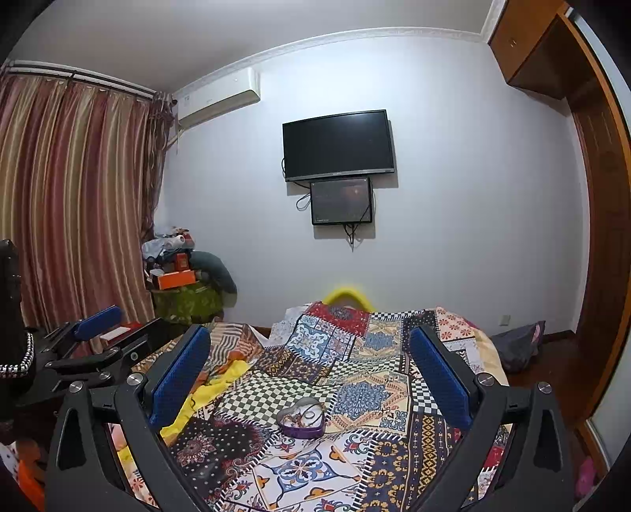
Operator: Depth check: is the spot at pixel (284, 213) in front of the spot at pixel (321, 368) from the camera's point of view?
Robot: No.
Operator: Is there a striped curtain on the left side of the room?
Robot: Yes, there is.
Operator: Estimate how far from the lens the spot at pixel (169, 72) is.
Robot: 1.45 meters.
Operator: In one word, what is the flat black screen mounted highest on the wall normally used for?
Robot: Viewing
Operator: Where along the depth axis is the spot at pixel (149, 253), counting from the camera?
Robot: 1.71 meters.
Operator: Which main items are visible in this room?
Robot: The view includes a patterned patchwork cloth, a striped curtain, a wall-mounted screen, a white air conditioner, a pile of belongings and black gripper parts with blue pads.
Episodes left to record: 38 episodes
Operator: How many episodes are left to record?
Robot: There are 38 episodes left to record.
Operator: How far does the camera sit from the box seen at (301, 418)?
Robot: 0.42 meters.
